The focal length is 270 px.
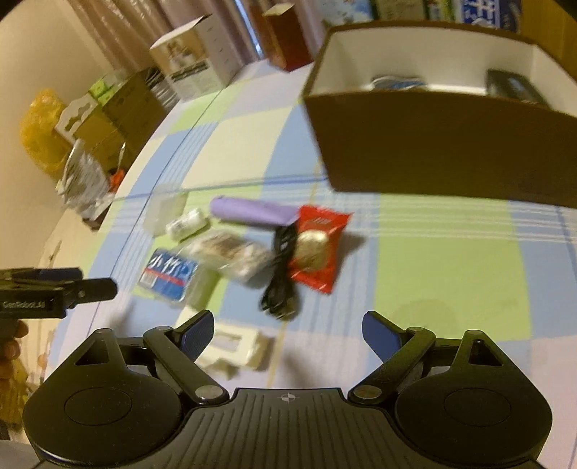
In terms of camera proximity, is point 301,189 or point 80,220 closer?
point 301,189

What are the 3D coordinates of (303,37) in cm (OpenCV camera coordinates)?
(3.2, -44.2, 43.3)

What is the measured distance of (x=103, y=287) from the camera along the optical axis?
0.181m

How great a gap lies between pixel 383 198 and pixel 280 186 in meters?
0.125

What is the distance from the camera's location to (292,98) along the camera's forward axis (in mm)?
425

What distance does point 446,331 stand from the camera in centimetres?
18.3

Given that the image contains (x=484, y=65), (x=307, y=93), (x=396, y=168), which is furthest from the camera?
(x=484, y=65)

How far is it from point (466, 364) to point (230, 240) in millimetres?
231

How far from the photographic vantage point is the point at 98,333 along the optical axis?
0.074 m

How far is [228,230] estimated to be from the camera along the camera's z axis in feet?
1.027

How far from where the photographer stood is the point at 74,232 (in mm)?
1070

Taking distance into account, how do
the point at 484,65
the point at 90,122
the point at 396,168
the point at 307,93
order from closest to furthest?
1. the point at 307,93
2. the point at 396,168
3. the point at 484,65
4. the point at 90,122

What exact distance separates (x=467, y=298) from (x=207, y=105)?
0.599 m

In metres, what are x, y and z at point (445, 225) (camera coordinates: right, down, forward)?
(0.153, -0.024, 0.229)

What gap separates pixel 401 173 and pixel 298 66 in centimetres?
41.5

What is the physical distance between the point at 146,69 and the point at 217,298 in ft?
5.263

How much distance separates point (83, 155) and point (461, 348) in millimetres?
1317

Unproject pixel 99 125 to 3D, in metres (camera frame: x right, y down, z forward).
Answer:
(-0.831, -0.549, 0.883)

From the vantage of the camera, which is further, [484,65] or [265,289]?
[484,65]

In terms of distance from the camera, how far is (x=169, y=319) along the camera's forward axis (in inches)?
10.79

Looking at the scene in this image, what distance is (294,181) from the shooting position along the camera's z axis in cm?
31.9

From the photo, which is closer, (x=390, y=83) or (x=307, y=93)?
(x=307, y=93)

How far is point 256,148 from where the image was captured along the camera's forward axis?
1.240 ft
